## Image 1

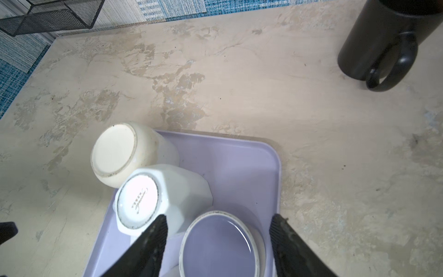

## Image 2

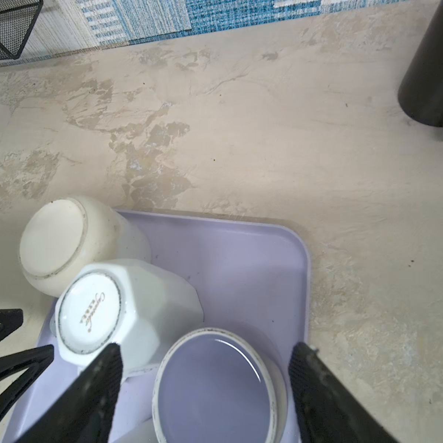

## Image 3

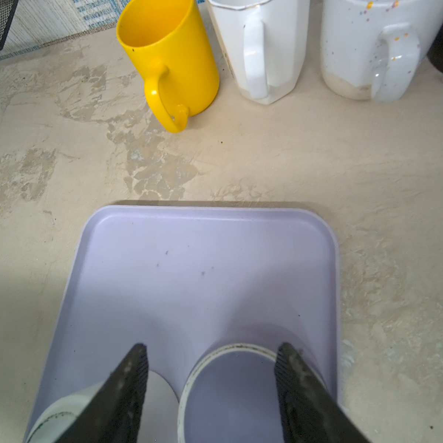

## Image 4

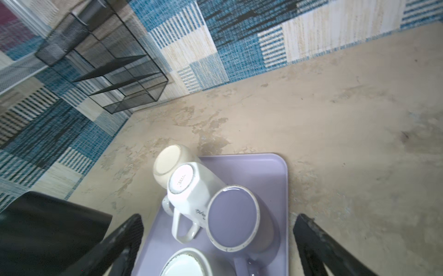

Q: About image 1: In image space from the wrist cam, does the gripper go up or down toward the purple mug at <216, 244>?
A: down
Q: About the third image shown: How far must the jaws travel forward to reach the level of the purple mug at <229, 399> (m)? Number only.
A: 0.015
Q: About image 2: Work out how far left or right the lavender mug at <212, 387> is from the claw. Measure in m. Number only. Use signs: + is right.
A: +0.005
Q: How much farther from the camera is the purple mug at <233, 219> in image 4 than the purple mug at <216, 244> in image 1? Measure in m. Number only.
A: 0.048
